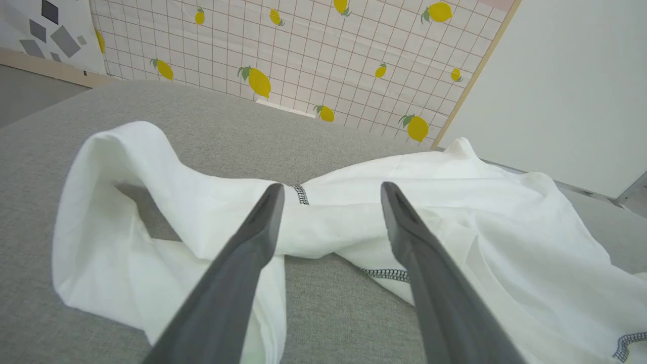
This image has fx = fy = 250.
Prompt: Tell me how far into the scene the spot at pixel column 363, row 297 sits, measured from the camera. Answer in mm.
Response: Approx. 170 millimeters

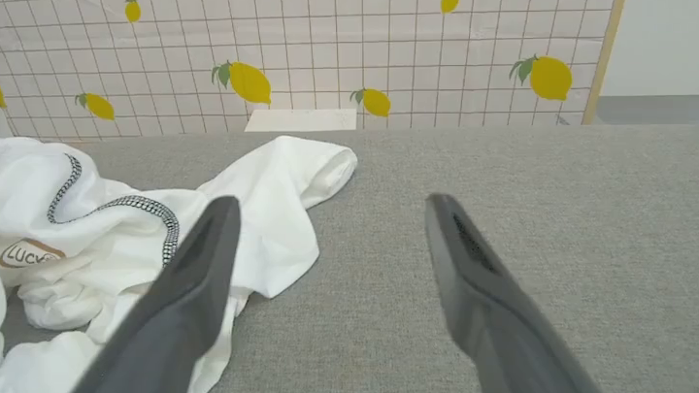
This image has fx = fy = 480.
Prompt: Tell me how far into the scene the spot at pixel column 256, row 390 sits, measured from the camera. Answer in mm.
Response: Approx. 236 millimeters

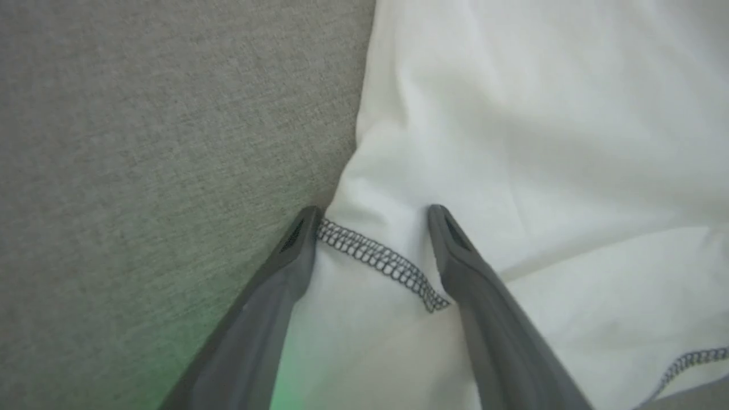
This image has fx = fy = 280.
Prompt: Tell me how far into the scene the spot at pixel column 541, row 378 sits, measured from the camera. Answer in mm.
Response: Approx. 51 millimeters

